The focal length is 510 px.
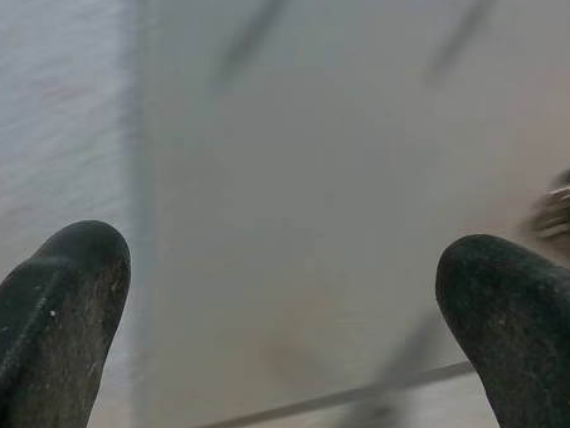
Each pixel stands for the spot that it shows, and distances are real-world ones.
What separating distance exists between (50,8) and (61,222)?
0.049 meters

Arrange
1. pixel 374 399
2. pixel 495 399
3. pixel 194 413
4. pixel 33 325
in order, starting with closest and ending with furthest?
pixel 33 325 → pixel 495 399 → pixel 194 413 → pixel 374 399

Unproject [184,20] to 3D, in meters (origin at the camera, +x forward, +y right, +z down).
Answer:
(0.111, -0.022, -0.043)

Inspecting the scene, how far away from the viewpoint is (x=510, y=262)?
3.26 inches

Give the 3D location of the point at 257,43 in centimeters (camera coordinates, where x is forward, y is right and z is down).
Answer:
(11.8, -0.7, -4.0)

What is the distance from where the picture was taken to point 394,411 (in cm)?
19.6

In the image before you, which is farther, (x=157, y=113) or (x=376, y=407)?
(x=376, y=407)

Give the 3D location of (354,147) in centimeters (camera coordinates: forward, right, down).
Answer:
(13.9, 1.8, -1.8)

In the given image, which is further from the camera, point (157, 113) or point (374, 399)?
point (374, 399)

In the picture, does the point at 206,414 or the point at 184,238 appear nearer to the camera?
the point at 184,238

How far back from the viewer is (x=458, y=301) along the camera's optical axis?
96 millimetres

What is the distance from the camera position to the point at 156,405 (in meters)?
0.151

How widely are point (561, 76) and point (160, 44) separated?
118 millimetres

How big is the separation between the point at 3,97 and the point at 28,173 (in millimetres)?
18

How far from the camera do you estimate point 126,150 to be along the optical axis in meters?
0.119

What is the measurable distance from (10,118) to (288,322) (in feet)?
0.309

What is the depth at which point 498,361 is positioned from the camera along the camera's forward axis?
84 mm

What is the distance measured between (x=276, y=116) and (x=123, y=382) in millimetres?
86

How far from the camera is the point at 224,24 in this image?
11.4cm

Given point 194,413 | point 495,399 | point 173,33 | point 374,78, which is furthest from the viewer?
point 194,413

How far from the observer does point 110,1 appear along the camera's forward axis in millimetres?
106

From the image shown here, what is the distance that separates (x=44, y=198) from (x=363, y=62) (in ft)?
0.279

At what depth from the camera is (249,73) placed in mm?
120
